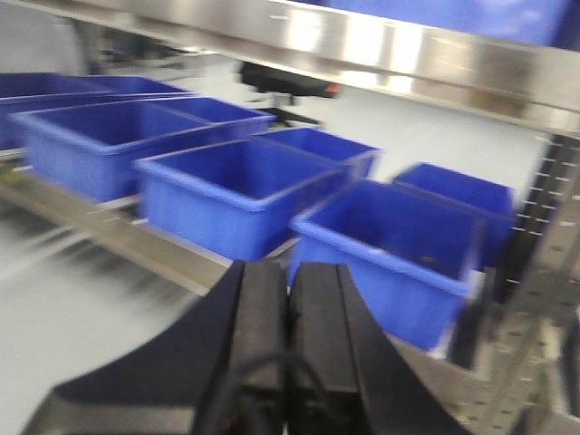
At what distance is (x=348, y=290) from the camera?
0.106m

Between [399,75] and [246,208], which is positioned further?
[246,208]

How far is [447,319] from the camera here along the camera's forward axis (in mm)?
848

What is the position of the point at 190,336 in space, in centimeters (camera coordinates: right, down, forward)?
(-1.6, 2.5, 8.0)

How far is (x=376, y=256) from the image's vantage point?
0.855m

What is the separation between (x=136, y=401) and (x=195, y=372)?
0.038 feet

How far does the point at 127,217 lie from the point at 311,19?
0.753m

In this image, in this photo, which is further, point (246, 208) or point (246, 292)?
point (246, 208)

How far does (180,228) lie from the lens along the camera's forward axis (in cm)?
111.1

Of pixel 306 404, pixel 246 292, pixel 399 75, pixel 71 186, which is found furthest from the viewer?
pixel 71 186

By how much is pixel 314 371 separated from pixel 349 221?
1.265 m

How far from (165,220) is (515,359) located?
82.2 centimetres

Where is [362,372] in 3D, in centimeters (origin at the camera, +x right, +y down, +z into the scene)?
(1.4, 3.0, 7.7)

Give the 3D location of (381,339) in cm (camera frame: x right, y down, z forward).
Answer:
(2.0, 2.8, 8.8)

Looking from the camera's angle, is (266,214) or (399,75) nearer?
(399,75)

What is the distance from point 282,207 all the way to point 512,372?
57.4 cm

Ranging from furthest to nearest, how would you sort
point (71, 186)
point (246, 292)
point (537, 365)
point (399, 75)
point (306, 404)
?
point (71, 186), point (537, 365), point (399, 75), point (246, 292), point (306, 404)

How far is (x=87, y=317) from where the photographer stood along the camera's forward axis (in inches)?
54.52

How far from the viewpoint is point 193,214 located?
3.504 feet

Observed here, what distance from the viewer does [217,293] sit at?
0.098 m

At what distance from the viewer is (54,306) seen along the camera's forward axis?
55.63 inches

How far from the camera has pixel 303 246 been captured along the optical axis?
3.167 ft

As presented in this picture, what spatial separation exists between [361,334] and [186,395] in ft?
0.130
